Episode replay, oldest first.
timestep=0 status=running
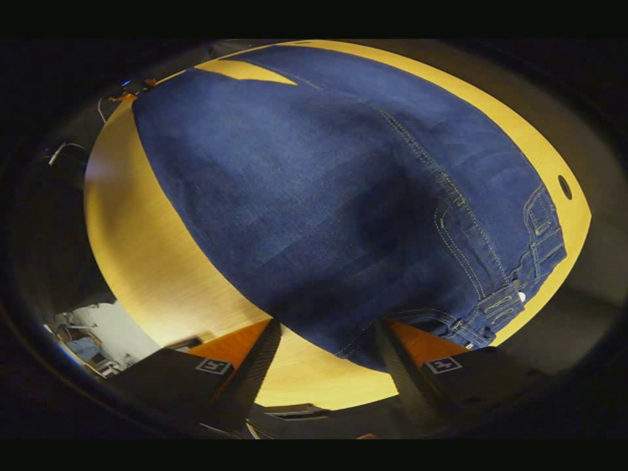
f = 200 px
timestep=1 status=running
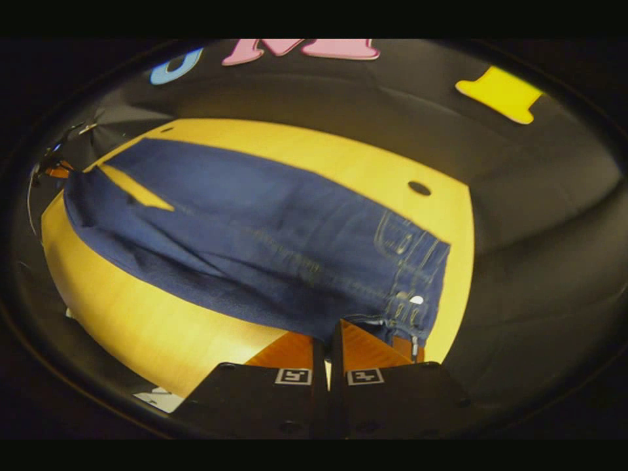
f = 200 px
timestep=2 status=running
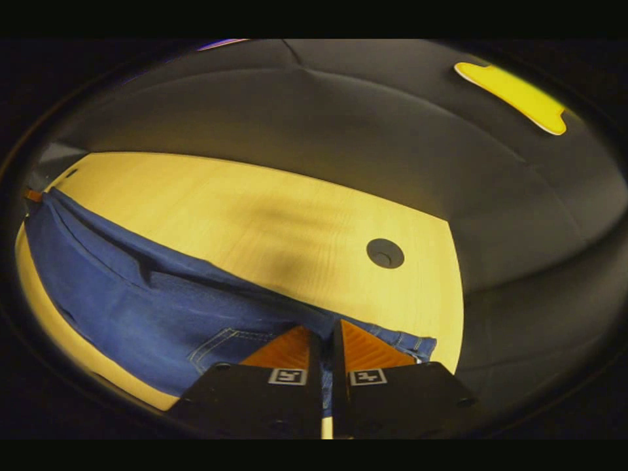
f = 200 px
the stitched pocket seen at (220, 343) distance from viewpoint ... 12.7 centimeters.
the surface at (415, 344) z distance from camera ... 15.6 centimeters.
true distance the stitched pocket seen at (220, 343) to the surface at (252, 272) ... 9.4 centimeters.
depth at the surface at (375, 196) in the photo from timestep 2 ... 31.7 centimeters.
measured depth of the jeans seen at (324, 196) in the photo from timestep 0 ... 11.9 centimeters.
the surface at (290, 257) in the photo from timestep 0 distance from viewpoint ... 12.4 centimeters.
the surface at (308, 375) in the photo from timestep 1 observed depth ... 6.4 centimeters.
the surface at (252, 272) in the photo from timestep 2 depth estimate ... 20.0 centimeters.
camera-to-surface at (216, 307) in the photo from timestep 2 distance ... 14.5 centimeters.
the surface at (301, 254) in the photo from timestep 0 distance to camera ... 12.4 centimeters.
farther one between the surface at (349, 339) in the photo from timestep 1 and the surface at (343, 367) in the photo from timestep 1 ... The surface at (349, 339) in the photo from timestep 1.
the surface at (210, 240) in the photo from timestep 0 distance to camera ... 12.3 centimeters.
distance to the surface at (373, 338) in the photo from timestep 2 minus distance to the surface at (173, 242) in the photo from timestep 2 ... -10.0 centimeters.
